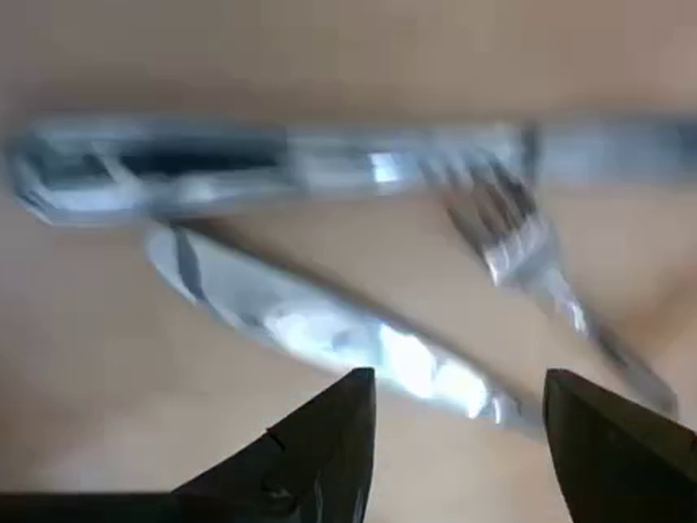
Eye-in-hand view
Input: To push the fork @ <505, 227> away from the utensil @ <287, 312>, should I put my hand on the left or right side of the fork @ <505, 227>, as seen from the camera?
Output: Left
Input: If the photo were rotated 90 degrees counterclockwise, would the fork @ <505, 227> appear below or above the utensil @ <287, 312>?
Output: Above
